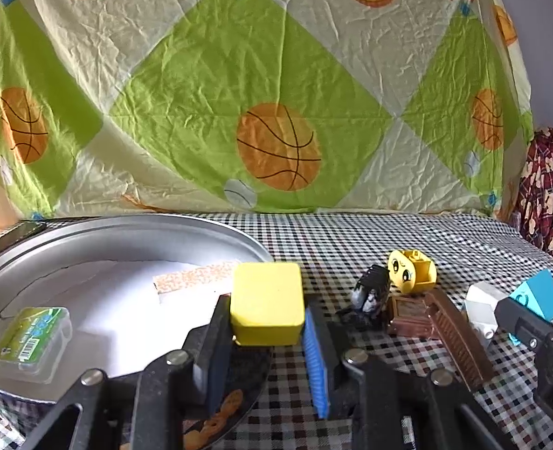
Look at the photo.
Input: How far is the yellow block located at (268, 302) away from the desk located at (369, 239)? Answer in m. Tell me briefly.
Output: Roughly 0.379 m in a straight line.
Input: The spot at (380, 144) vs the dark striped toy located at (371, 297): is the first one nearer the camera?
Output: No.
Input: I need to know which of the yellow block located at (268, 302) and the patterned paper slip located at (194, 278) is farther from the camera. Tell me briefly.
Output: The patterned paper slip lies farther out.
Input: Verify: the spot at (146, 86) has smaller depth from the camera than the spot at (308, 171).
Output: Yes.
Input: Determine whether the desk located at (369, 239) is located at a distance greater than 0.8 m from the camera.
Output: No.
